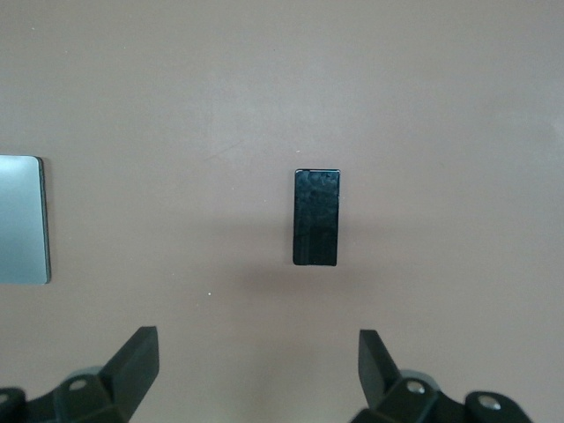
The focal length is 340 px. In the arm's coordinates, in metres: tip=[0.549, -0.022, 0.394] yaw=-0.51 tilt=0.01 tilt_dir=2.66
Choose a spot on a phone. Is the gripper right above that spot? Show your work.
Phone: at (315, 189)
Where the gripper would land: (276, 221)
Offset right in the picture ≈ 0.063 m
Offset up in the picture ≈ 0.051 m
Picture right, in the arm's axes = (cos(yaw), sin(yaw)) = (cos(-0.51), sin(-0.51)) = (0.873, -0.488)
Picture up, in the arm's axes = (-sin(yaw), cos(yaw)) = (0.488, 0.873)
Move = offset right × picture right + offset up × picture up = 0.063 × (0.873, -0.488) + 0.051 × (0.488, 0.873) = (0.080, 0.014) m
Goal = tip + move = (0.549, -0.022) + (0.080, 0.014) = (0.629, -0.008) m
Length of the move = √(0.080² + 0.014²) = 0.081 m
Lined up (within 0.02 m)? 0.081 ≥ 0.02, so no
